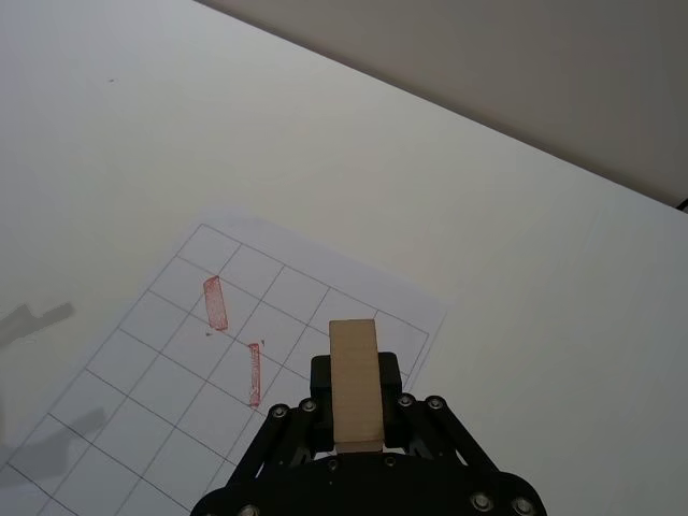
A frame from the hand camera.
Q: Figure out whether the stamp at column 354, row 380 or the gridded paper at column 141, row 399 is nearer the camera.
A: stamp
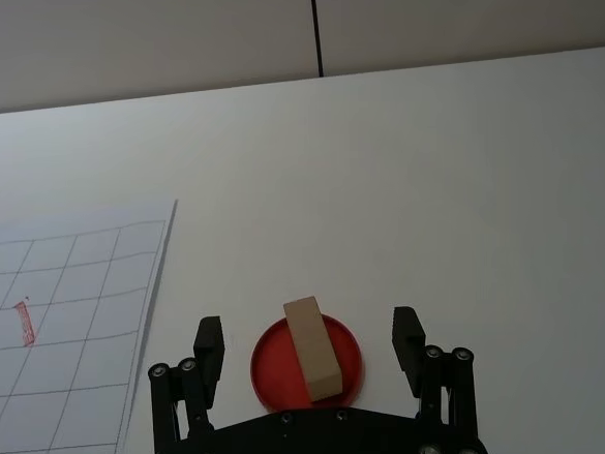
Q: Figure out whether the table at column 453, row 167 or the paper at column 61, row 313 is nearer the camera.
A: paper
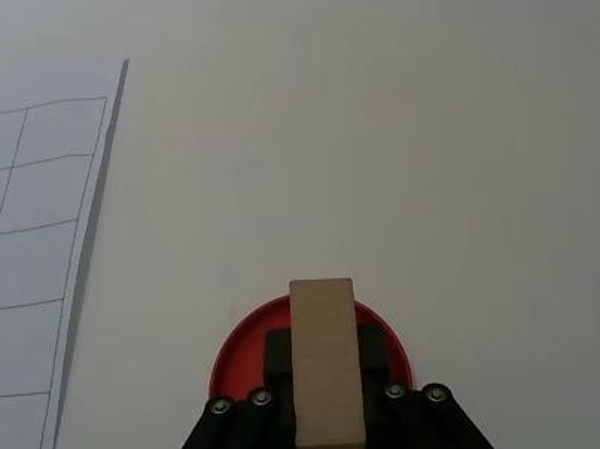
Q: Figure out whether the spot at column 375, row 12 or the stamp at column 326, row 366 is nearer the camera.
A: stamp at column 326, row 366
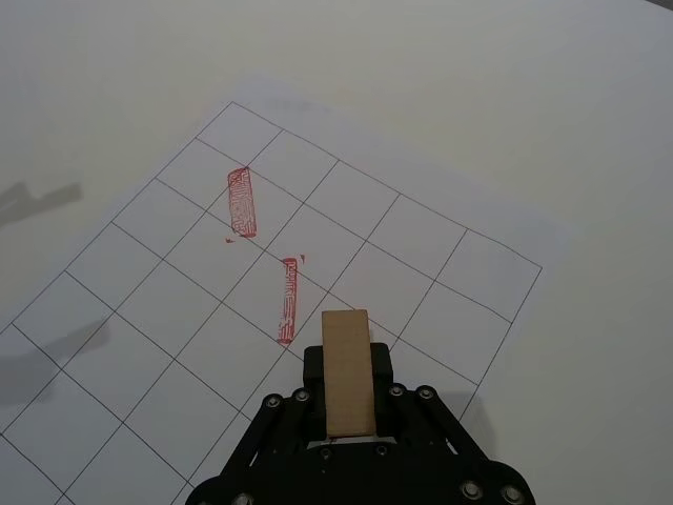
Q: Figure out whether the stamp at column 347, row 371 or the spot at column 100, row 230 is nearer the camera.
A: stamp at column 347, row 371
